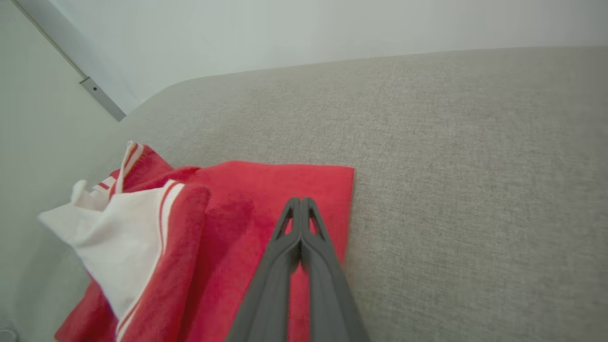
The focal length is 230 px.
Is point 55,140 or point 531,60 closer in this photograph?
point 531,60

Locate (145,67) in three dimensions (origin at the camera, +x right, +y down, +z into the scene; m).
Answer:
(-0.585, -0.453, 0.847)

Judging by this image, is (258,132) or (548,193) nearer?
(548,193)

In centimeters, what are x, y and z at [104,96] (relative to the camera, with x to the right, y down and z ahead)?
(-92.5, -43.5, 105.6)

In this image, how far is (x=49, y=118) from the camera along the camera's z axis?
0.849m

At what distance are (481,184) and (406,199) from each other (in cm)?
4.6

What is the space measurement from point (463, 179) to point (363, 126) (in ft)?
0.307

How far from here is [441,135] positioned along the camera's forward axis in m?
0.175

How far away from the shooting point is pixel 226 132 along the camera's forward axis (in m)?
0.285

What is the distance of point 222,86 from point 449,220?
42.2 centimetres

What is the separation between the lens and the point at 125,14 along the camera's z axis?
2.277ft

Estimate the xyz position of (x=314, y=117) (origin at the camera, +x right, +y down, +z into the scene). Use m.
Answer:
(0.011, -0.075, 0.243)

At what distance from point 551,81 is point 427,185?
0.149m

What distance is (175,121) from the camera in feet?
1.206

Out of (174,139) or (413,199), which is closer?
(413,199)

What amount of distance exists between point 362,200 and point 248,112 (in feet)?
0.684

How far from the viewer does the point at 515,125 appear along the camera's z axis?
161 millimetres

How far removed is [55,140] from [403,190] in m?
1.280

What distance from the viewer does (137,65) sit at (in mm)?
855

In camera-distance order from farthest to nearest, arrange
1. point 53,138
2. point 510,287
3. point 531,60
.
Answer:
point 53,138, point 531,60, point 510,287

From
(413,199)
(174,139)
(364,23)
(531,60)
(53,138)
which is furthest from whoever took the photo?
(53,138)

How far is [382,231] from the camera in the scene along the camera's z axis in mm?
144

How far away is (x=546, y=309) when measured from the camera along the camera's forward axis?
0.327 feet
